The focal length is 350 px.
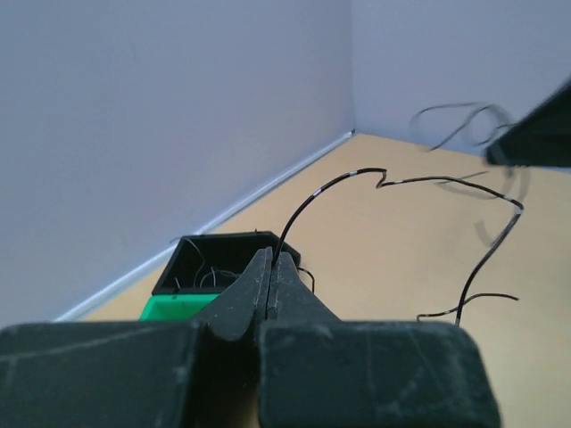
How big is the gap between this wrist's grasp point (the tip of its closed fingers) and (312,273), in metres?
0.399

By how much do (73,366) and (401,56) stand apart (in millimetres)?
885

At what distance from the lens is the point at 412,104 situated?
82.1 centimetres

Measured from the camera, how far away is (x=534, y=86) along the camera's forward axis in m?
0.638

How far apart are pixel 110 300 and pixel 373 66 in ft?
2.489

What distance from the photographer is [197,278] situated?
20.81 inches

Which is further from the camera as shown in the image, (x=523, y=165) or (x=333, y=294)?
(x=333, y=294)

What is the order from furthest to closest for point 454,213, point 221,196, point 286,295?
point 221,196 → point 454,213 → point 286,295

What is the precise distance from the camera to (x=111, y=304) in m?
0.554

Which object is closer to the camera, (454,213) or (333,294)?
(333,294)

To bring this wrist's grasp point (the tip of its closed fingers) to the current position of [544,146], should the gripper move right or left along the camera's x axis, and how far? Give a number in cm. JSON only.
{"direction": "right", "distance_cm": 19.0}

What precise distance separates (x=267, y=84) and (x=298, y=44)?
0.385 feet

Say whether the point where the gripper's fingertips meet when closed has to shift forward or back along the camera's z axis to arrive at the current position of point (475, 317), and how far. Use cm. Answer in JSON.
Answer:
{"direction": "forward", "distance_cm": 28.5}

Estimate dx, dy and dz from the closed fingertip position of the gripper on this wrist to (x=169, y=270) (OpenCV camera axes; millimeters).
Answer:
(-154, 54, 324)

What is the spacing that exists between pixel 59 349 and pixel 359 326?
1.10 inches

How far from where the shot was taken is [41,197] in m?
0.479

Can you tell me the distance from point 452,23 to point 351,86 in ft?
0.913

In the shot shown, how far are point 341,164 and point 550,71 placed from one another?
41.8 centimetres

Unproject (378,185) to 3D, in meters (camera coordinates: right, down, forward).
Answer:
(0.185, -0.068, 0.712)

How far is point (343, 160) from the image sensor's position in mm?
829

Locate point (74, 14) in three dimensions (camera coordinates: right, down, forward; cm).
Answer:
(-27.1, -26.0, 43.9)

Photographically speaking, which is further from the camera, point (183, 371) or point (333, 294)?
point (333, 294)

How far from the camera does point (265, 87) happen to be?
702mm

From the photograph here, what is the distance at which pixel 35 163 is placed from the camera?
0.460m

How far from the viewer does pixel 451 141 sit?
79.7 centimetres

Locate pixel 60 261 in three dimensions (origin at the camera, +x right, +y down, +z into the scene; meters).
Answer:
(-0.345, 0.065, 0.524)

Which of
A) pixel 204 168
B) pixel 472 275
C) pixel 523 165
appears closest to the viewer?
pixel 523 165
